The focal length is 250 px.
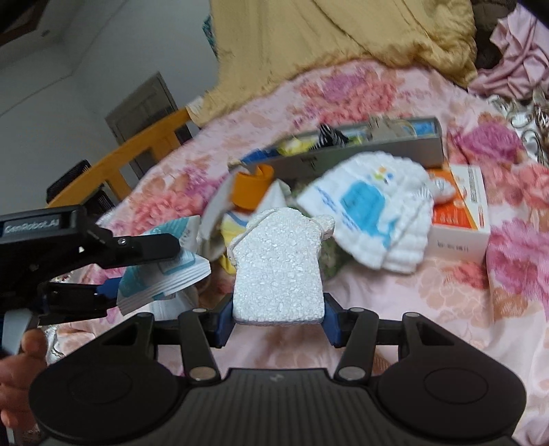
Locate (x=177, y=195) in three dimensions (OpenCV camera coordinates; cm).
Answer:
(-19.5, -8.4, 46.3)

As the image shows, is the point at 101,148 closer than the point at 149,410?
No

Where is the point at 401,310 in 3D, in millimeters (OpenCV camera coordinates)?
(110, 64, 202)

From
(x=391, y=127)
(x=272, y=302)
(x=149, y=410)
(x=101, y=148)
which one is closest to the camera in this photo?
(x=149, y=410)

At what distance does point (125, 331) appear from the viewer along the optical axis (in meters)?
0.07

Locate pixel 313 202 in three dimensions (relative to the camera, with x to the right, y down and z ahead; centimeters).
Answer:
(3.3, -3.3, 23.4)

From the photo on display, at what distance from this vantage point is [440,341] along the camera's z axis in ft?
0.22

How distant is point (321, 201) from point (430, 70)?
667mm

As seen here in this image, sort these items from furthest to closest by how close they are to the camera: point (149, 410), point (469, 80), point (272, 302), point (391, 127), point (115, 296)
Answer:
point (469, 80)
point (391, 127)
point (115, 296)
point (272, 302)
point (149, 410)

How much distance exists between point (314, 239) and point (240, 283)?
50mm

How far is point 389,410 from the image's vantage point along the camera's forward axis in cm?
4.2

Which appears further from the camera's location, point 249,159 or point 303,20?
point 303,20

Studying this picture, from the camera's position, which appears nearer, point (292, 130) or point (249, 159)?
point (249, 159)

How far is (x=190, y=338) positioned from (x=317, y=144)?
1.035 ft

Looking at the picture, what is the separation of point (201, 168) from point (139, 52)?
5.374 feet

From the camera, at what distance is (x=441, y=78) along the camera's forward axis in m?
0.49

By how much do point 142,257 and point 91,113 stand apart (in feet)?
9.05

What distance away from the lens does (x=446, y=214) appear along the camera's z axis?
0.21m

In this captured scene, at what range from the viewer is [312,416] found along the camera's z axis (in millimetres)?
43

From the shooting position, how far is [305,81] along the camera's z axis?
714 mm

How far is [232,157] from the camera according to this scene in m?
0.56

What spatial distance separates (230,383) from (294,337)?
16.6cm

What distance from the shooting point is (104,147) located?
200.5 cm
